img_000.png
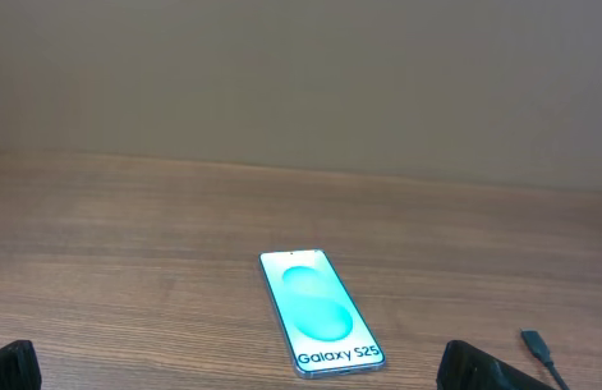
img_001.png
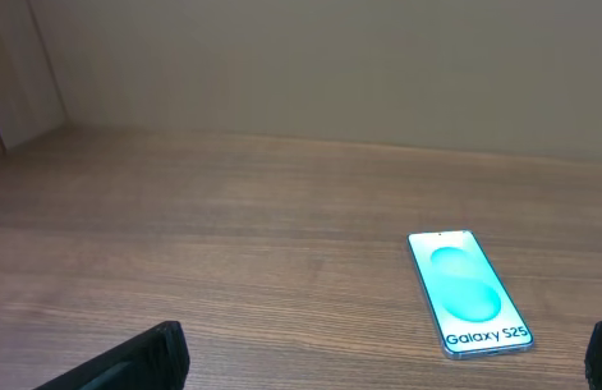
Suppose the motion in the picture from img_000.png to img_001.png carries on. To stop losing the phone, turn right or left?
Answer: Right.
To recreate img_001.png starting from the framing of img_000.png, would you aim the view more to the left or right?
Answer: Left.
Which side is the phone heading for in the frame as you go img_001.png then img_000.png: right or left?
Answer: Left.
